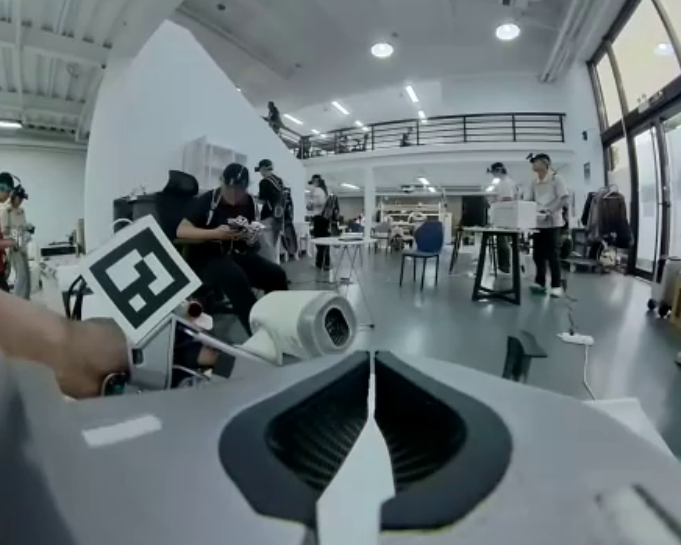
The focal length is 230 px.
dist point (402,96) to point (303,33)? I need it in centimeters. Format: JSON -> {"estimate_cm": 304}
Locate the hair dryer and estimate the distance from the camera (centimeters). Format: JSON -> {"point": [299, 322], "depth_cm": 22}
